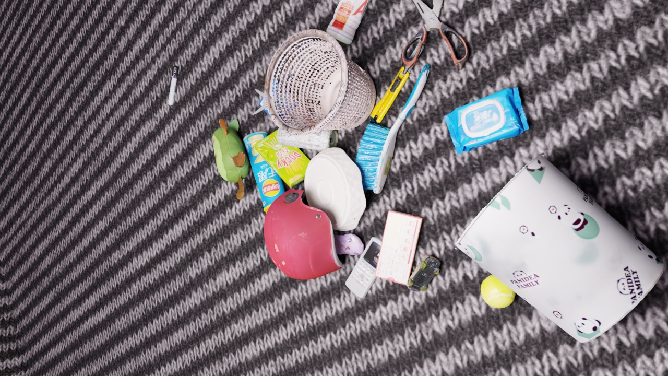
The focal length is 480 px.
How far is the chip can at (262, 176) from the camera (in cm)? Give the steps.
Opposite edges: (253, 132), (273, 201)
Actual span across the line of sight ≈ 19.4 cm
Apparent span = √((273 - 253)² + (201 - 132)²) = 72 px
Distance from the camera = focal length · actual span / apparent span = 480 · 19.4 / 72 = 129.3 cm
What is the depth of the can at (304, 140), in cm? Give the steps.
Opposite edges: (277, 139), (337, 141)
Actual span across the line of sight ≈ 15.2 cm
Apparent span = √((337 - 277)² + (141 - 139)²) = 60 px
Distance from the camera = focal length · actual span / apparent span = 480 · 15.2 / 60 = 121.6 cm
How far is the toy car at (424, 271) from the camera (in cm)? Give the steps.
Opposite edges: (436, 258), (412, 290)
Actual span across the line of sight ≈ 8.8 cm
Apparent span = √((436 - 412)² + (290 - 258)²) = 40 px
Distance from the camera = focal length · actual span / apparent span = 480 · 8.8 / 40 = 105.6 cm
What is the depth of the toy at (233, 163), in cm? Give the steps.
Opposite edges: (220, 118), (242, 198)
Actual span across the line of sight ≈ 22.9 cm
Apparent span = √((242 - 220)² + (198 - 118)²) = 83 px
Distance from the camera = focal length · actual span / apparent span = 480 · 22.9 / 83 = 132.4 cm
